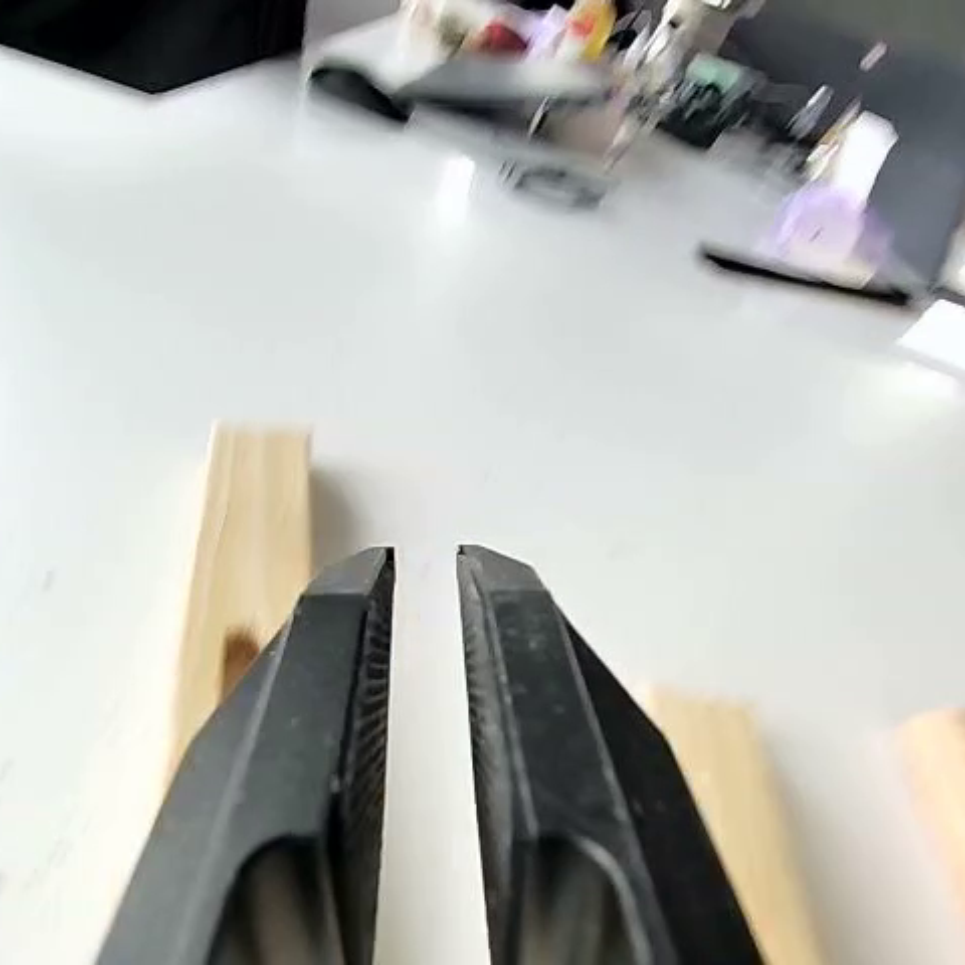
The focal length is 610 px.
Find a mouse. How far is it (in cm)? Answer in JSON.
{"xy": [340, 81], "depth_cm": 58.8}
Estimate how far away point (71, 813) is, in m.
0.14
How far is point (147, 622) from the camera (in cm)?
18.0
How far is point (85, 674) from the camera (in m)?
0.17
